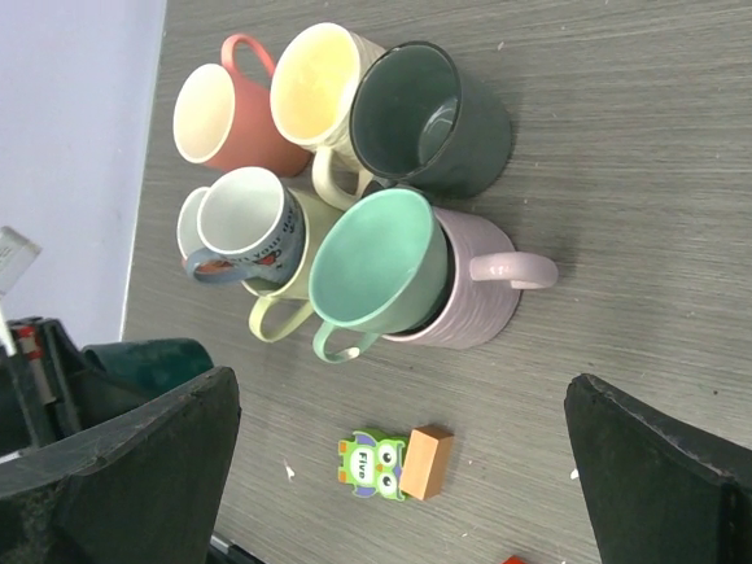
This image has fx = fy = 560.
Report fingertip-to-brown block at 432,441 range. Give it in m.
=> 0.283 metres
